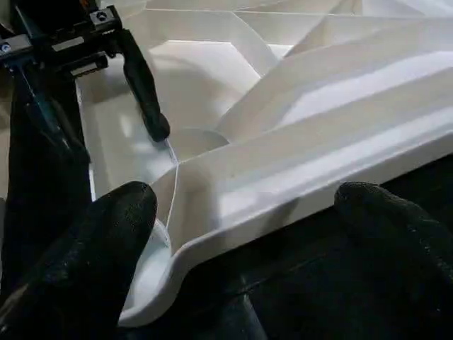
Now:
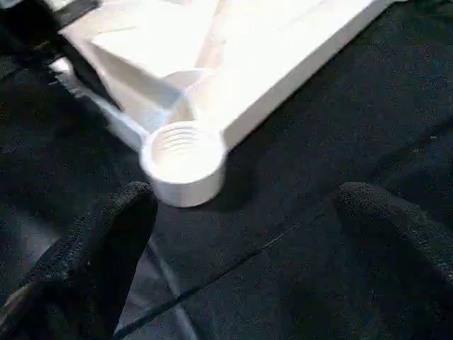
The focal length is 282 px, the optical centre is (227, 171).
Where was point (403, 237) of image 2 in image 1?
on the gripper
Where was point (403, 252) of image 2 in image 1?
on the gripper
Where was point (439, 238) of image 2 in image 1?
on the gripper
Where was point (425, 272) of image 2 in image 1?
on the gripper
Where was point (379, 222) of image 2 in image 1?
on the gripper
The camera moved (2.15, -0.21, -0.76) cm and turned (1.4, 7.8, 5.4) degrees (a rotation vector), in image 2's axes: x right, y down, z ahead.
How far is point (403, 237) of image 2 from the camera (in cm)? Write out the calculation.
In image 1: it moves with the camera, so can't triangulate
Depth by eye ≈ 6.6 cm
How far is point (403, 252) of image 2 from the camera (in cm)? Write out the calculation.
In image 1: it moves with the camera, so can't triangulate
Depth by eye ≈ 6.6 cm
